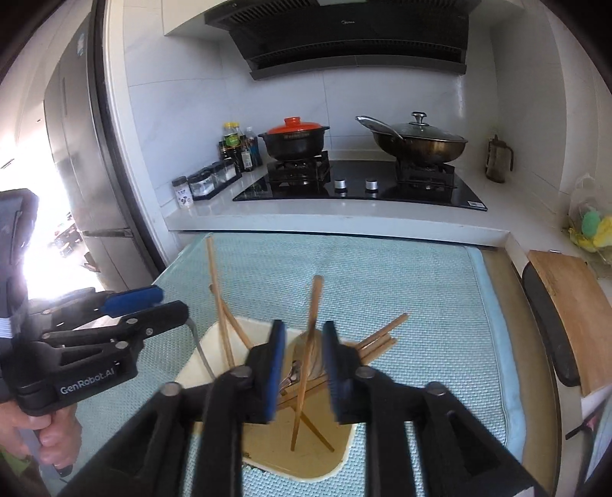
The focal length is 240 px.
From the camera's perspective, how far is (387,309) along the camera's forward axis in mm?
366

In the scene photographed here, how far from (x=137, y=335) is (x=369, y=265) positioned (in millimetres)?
422

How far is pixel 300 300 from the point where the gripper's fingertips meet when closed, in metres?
0.286

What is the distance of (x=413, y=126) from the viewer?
1.846 feet

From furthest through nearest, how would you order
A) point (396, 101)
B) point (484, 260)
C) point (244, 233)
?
point (396, 101)
point (244, 233)
point (484, 260)

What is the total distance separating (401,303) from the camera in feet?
1.216

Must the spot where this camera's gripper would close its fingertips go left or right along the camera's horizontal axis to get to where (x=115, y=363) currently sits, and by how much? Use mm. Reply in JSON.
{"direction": "left", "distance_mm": 88}

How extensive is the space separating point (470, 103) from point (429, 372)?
1.031 metres

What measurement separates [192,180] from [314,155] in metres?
0.429

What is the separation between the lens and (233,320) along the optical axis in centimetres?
23.1

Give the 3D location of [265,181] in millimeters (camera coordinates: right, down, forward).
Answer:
(-131, -298, 800)

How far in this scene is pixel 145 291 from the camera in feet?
0.533

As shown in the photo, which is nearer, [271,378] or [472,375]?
[271,378]

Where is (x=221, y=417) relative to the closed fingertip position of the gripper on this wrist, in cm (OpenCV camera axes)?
(-2.4, 0.7, -7.5)

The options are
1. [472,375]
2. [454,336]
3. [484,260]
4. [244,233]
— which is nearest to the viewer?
[472,375]

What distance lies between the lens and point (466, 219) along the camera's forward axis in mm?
450

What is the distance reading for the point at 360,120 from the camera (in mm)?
395

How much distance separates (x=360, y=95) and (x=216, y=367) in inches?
40.61

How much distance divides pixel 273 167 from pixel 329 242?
406mm

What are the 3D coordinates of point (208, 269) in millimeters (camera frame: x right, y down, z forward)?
(-221, 11, 526)

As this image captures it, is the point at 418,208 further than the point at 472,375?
Yes

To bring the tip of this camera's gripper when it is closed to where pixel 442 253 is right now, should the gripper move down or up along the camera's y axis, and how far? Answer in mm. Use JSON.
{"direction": "up", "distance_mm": 60}

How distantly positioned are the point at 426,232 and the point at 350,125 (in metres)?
0.660

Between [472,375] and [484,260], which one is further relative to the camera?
[484,260]

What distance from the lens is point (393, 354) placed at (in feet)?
0.985

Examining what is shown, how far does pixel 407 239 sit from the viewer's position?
502 millimetres

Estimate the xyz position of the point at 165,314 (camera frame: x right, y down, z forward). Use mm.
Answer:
(-92, 33, 136)
